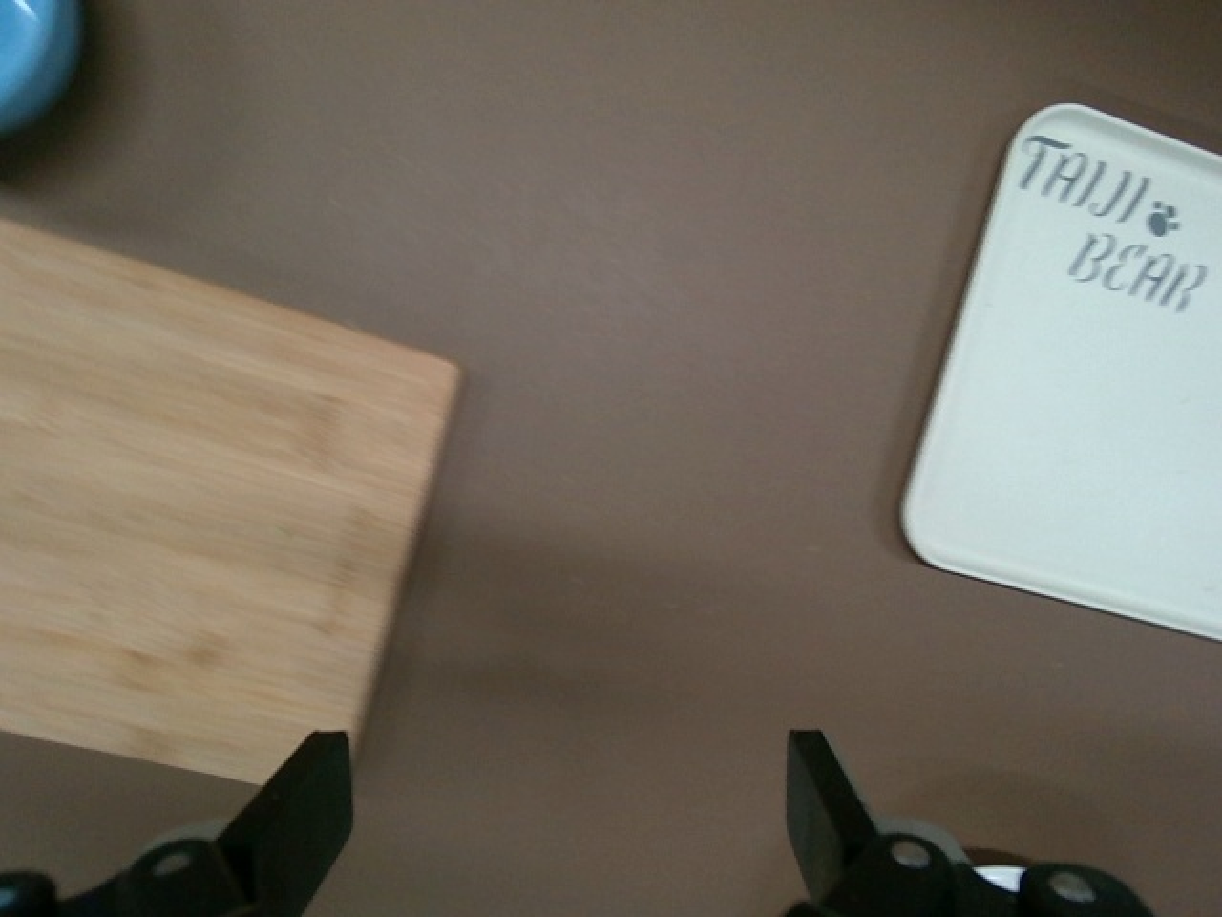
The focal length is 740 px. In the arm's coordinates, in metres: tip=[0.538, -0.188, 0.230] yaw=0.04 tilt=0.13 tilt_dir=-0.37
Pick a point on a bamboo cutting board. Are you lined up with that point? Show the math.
Bamboo cutting board: at (218, 453)
Going straight down, the gripper lands at: (546, 523)
Offset right in the picture ~ -0.159 m
Offset up in the picture ~ 0.044 m
Picture right, in the arm's axes = (cos(yaw), sin(yaw)) = (cos(0.04), sin(0.04)) = (0.999, 0.040)
Picture up, in the arm's axes = (-sin(yaw), cos(yaw)) = (-0.040, 0.999)
Move = offset right * picture right + offset up * picture up = -0.159 * (0.999, 0.040) + 0.044 * (-0.040, 0.999) = (-0.161, 0.038) m
Goal = tip + move = (0.538, -0.188) + (-0.161, 0.038) = (0.377, -0.150) m
Distance to move = sqrt((-0.161)**2 + 0.038**2) = 0.165 m
Lined up (within 0.02 m)? 0.165 >= 0.02, so no
